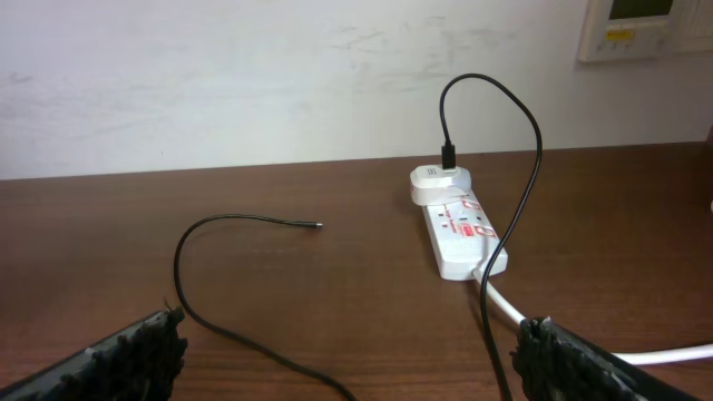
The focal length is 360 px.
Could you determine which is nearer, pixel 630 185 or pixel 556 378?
pixel 556 378

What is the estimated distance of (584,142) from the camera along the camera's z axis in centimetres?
59.6

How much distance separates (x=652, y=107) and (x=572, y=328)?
1.551ft

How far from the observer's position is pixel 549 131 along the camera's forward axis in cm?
59.0

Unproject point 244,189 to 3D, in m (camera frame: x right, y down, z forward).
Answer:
(-0.166, -0.015, 0.553)

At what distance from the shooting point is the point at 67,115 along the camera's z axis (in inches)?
23.50

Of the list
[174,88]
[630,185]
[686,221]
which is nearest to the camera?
[686,221]

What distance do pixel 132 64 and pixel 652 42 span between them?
2.530ft

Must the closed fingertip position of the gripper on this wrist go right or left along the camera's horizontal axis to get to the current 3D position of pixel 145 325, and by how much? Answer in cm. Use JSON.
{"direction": "left", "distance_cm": 4.7}

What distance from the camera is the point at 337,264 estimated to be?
0.384m

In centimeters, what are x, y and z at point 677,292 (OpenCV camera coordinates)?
(28.6, 8.1, 31.6)

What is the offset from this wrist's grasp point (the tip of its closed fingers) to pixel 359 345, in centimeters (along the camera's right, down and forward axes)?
(0.5, 8.4, 19.8)

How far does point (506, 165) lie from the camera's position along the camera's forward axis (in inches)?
22.10

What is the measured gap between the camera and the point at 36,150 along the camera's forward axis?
2.066 feet

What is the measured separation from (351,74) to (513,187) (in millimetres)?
291

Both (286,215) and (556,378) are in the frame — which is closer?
(556,378)

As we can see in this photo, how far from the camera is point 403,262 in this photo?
37.8cm

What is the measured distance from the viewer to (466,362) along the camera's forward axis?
272 mm

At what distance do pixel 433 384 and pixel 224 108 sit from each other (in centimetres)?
50.8

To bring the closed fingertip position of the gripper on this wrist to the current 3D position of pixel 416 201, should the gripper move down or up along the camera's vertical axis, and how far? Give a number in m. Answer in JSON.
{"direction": "up", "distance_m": 0.033}

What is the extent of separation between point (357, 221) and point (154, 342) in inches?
14.75

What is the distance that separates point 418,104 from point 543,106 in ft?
0.649

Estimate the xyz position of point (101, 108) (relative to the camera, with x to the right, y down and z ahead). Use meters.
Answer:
(-0.414, -0.151, 0.590)

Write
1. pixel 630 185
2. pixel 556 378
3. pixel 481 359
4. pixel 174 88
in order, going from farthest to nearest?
pixel 174 88, pixel 630 185, pixel 481 359, pixel 556 378

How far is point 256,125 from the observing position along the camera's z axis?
599mm

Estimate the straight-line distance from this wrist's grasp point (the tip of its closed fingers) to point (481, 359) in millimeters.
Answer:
222

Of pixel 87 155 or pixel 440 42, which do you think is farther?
pixel 87 155
